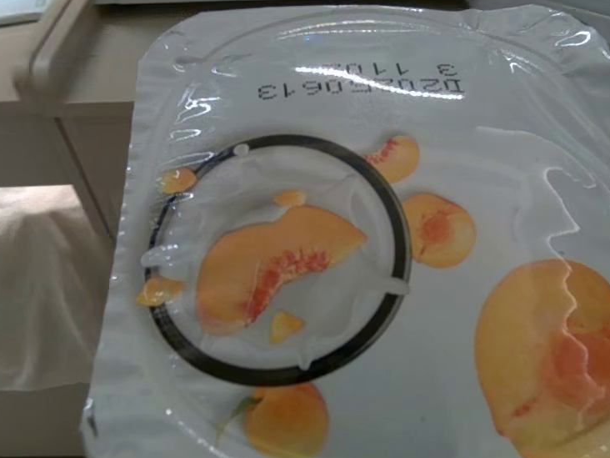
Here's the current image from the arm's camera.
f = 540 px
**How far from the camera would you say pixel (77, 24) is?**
roughly 47 cm

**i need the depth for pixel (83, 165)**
roughly 50 cm

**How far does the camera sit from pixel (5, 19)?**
roughly 52 cm

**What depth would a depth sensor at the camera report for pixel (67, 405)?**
roughly 88 cm

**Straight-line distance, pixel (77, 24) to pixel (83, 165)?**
roughly 12 cm

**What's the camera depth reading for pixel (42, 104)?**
roughly 44 cm

